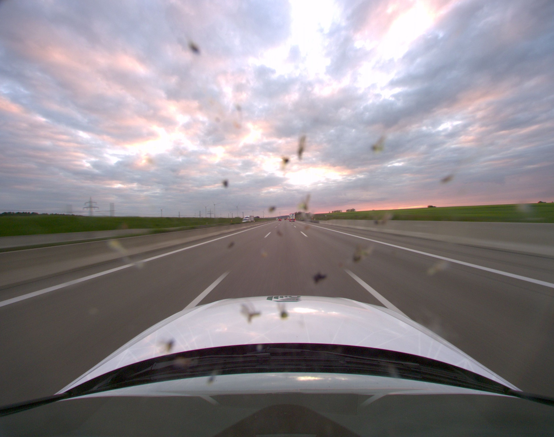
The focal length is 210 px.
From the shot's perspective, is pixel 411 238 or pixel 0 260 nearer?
pixel 0 260

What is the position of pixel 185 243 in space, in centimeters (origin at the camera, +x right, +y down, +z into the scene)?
(-589, 160, 1275)

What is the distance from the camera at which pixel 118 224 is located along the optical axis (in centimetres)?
3673

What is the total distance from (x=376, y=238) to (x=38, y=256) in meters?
15.3

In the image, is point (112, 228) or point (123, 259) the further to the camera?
point (112, 228)

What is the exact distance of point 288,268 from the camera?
6051mm

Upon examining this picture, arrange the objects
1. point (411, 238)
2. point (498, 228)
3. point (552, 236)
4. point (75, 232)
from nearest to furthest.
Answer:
point (552, 236) < point (498, 228) < point (411, 238) < point (75, 232)

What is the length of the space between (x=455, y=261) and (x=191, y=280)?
8.03 meters

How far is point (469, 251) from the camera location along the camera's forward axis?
27.4 feet

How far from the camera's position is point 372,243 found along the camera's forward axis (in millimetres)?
11411

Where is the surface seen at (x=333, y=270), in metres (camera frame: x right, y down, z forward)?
(1.49, 1.48, 5.82)

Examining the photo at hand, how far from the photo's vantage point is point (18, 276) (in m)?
5.01

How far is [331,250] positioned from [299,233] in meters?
11.1

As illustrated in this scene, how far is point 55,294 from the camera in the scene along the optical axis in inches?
166

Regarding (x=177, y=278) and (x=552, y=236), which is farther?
(x=552, y=236)

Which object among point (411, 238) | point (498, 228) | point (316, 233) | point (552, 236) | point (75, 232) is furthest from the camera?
point (75, 232)

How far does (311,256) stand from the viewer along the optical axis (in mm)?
7926

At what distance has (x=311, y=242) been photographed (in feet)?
40.5

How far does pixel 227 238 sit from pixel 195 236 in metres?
2.33

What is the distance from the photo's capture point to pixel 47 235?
844 inches

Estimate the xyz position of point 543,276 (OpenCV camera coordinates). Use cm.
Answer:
(622, 138, 491)

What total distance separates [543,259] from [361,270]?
20.7 feet

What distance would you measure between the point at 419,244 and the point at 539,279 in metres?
6.07
